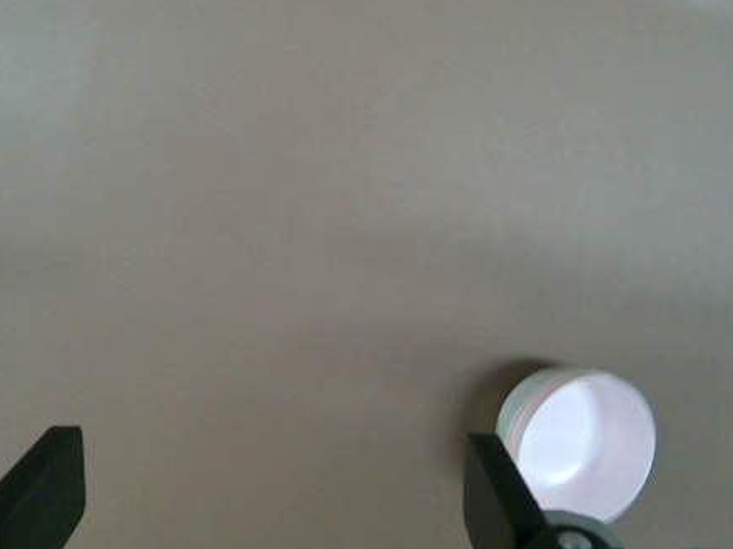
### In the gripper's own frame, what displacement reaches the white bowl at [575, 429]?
right 212mm, down 127mm, forward 328mm

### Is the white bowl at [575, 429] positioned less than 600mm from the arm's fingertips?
yes

